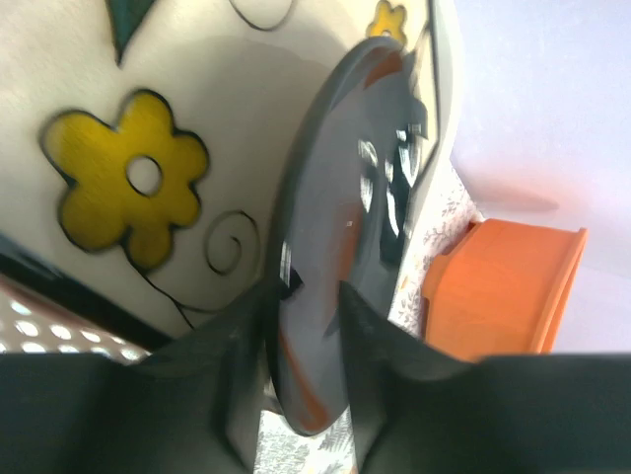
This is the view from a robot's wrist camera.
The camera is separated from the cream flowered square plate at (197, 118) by 11.5 cm.
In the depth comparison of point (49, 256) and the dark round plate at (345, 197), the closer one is point (49, 256).
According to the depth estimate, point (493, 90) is 37.5 cm from the camera.
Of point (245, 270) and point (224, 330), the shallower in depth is point (224, 330).
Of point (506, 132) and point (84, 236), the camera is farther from point (506, 132).
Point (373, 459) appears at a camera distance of 7.3 cm.
